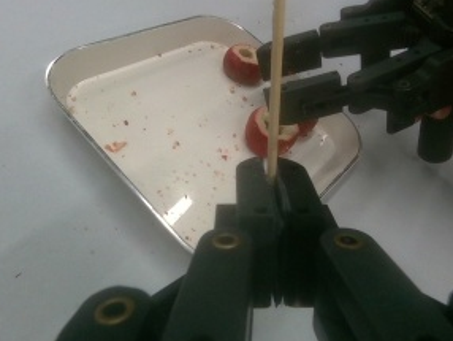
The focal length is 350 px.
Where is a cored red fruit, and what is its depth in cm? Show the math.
Pixel: (239, 59)
Opposite edges: (242, 45), (242, 83)
Apparent size = 83 − 45 = 38 px
Real size ≈ 2.7 cm
Depth = focal length × real size / apparent size = 350 × 2.7 / 38 = 24.9 cm
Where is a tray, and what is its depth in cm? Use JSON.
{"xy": [146, 95], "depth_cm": 20.7}
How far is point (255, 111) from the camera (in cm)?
20.4
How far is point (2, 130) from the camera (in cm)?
16.7
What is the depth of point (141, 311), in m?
0.057
